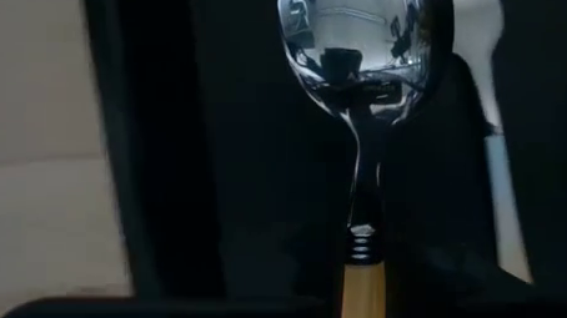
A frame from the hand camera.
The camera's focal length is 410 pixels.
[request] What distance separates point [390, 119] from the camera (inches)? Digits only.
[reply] 3.8
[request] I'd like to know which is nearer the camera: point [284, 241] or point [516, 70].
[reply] point [516, 70]
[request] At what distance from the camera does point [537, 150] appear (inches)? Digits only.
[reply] 4.7
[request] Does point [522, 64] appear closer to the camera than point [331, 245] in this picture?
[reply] no
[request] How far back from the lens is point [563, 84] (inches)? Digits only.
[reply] 4.5
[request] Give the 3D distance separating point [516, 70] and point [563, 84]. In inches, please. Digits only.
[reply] 0.6
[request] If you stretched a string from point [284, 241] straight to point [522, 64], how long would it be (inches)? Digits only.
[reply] 3.7
